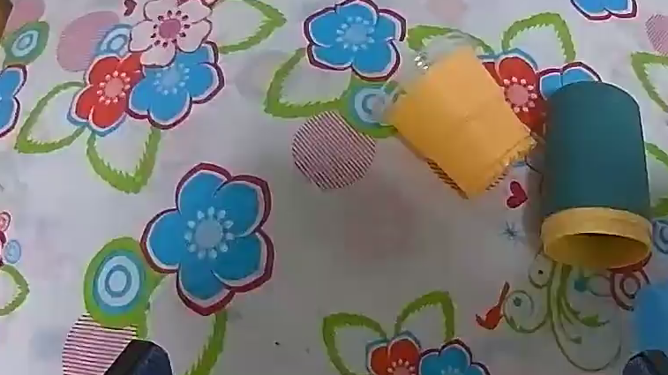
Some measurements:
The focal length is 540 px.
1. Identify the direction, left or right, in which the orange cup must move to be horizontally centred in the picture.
left
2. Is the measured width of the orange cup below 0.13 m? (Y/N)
Y
